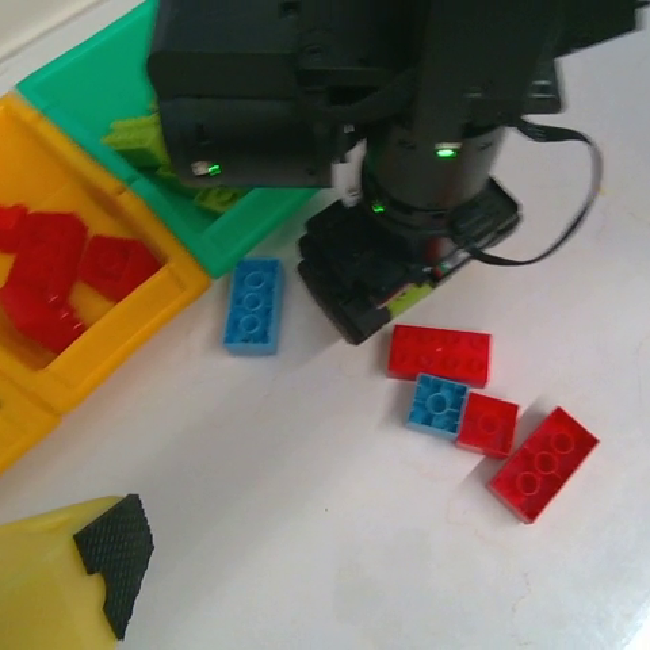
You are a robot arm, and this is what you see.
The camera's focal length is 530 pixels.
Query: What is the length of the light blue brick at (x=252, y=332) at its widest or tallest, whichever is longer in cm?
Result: ~6.7 cm
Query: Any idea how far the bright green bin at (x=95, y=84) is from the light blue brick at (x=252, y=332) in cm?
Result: ~22.0 cm
